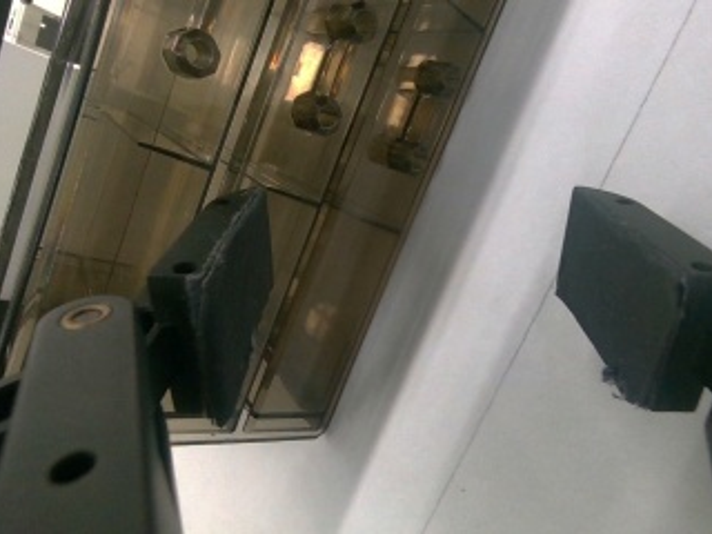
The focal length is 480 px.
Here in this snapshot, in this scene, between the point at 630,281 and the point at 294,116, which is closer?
the point at 630,281

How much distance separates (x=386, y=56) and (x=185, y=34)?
2.21 inches

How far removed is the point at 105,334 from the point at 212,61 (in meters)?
0.065

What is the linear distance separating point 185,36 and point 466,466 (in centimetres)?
12.8

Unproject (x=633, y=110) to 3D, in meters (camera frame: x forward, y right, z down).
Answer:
(0.114, 0.068, -0.039)

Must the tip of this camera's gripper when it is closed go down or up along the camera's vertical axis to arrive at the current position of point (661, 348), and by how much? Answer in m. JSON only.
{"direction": "down", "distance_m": 0.017}

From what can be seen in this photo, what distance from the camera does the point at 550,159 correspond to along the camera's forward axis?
13.0 centimetres

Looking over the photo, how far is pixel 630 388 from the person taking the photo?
0.265ft

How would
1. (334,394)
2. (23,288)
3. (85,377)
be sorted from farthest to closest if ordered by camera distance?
(334,394)
(23,288)
(85,377)

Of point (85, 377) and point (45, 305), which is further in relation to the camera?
point (45, 305)

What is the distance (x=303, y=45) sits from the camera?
125 millimetres

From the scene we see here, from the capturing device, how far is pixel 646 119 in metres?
0.111

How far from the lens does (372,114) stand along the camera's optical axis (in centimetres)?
14.2

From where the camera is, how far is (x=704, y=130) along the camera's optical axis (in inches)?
3.97

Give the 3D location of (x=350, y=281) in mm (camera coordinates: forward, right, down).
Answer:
(161, -1, 5)

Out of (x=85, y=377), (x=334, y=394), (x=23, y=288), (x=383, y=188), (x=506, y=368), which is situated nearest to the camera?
(x=85, y=377)

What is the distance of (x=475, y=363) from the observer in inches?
5.43

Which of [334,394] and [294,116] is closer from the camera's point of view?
[294,116]

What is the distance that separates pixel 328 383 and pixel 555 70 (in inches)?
4.88

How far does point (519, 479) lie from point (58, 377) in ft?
0.348

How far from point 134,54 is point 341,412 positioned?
0.129m

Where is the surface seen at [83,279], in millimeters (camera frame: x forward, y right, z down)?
(118, -64, 3)

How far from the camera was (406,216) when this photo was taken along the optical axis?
16.3cm

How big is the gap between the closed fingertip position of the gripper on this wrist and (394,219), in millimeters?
55

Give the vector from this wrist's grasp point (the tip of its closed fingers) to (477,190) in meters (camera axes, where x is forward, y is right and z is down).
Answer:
(0.041, 0.026, -0.019)

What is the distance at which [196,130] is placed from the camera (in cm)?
11.9

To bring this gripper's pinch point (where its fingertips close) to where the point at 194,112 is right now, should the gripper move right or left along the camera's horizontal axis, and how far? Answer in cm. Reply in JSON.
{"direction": "left", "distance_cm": 5.0}
